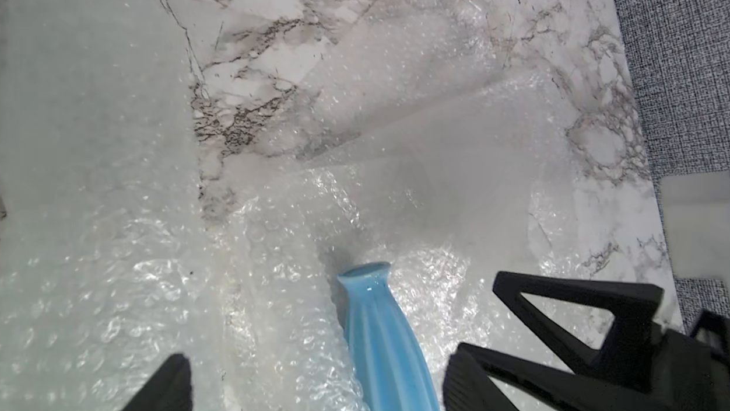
Question: Someone wants to drag the bubble wrap at pixel [95, 302] to the blue vase. Do they drag it right or left in the picture?
Answer: right

Question: Is the gripper's fingertip position short of the bubble wrap at pixel [95, 302] after moving 4 inches forward? Answer yes or no.
Answer: no

Question: With respect to the camera, is the bubble wrap at pixel [95, 302] moved farther or closer when it's brought to the blue vase?
Answer: farther

